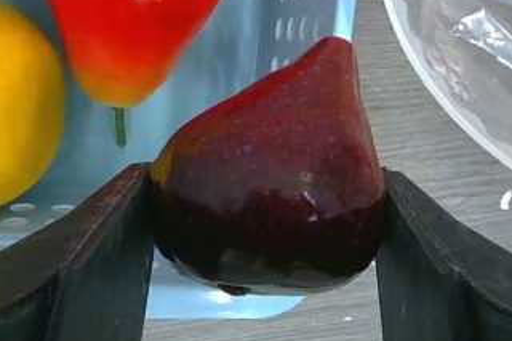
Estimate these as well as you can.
Please work out how wide the dark maroon fake fruit is. Give it in cm. No need to be exact. Just the number. 5
distance camera the dark maroon fake fruit
Give it in cm. No need to be exact. Just the number. 12
